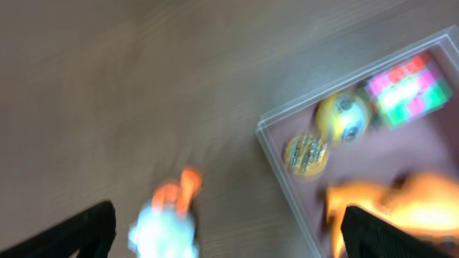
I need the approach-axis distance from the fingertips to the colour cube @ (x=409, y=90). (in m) 0.168
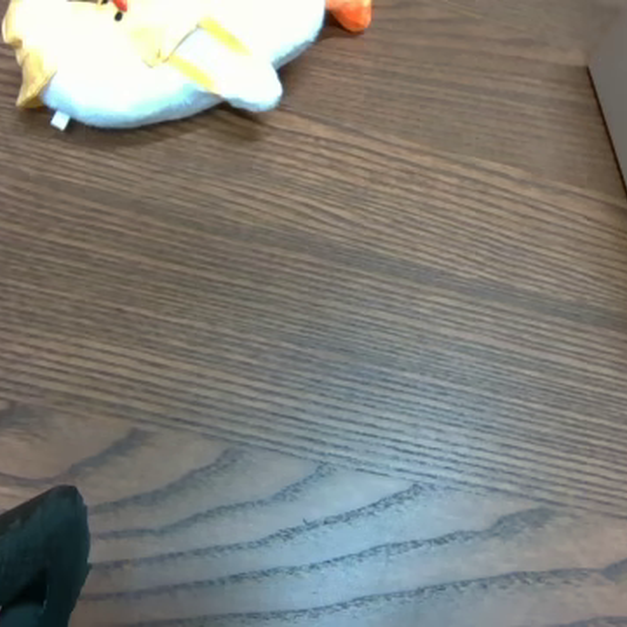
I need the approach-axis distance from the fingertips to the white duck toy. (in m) 0.163
